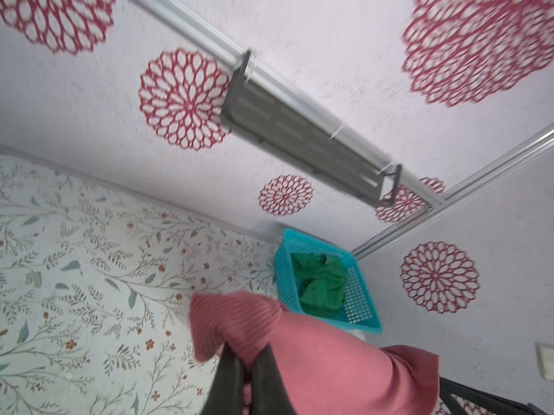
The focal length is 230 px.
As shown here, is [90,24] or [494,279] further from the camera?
[494,279]

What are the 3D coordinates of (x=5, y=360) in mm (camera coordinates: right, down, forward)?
(-398, 212, 295)

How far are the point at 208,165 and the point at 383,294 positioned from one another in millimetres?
766

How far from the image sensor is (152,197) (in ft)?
2.098

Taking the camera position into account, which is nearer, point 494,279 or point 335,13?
point 335,13

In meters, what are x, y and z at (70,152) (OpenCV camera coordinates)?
(-0.492, -0.123, 0.497)

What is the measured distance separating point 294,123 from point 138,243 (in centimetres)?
44.1

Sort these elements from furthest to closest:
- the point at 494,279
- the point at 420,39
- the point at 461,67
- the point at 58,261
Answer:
the point at 494,279 → the point at 461,67 → the point at 420,39 → the point at 58,261

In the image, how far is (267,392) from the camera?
0.061 m

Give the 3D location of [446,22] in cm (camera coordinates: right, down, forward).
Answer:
(30.3, -31.3, 45.8)

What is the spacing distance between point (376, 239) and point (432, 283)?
8.69 inches

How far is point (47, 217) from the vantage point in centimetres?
42.5

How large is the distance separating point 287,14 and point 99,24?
0.319 m

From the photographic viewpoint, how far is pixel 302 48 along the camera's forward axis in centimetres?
44.3

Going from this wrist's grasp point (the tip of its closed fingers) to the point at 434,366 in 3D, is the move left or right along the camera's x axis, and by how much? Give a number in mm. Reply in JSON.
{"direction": "right", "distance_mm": 201}

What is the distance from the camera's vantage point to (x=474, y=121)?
631 millimetres

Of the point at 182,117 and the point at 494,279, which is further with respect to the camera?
the point at 494,279

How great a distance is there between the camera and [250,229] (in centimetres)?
81.8

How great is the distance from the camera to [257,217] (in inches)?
30.82

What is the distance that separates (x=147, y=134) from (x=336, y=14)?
0.441m

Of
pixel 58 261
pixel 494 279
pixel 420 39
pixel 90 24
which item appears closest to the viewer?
pixel 90 24

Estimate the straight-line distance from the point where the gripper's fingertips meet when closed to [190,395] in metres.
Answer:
0.462

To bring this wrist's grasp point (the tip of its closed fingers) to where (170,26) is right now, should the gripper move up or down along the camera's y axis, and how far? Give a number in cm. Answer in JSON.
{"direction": "up", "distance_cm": 33.7}

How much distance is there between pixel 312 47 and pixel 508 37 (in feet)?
1.233

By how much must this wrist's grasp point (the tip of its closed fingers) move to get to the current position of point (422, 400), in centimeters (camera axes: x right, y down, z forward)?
(18.0, 16.2, 20.3)

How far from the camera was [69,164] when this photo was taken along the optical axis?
0.516 m

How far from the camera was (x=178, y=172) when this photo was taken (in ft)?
1.956
